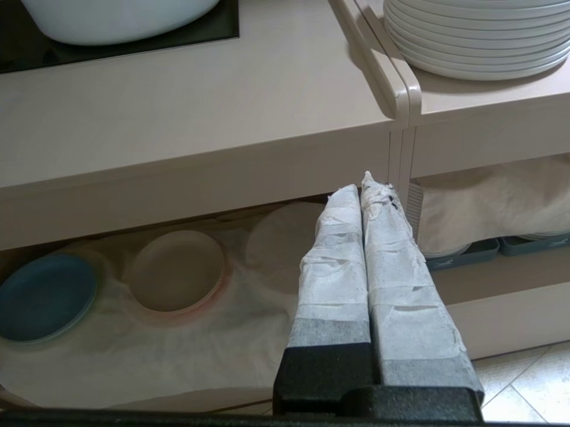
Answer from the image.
* **the beige-pink plate at (x=179, y=270) width (real):** 19.1 cm.
* **Euclidean the beige-pink plate at (x=179, y=270)–the blue plate at (x=42, y=296):** 28.4 cm.
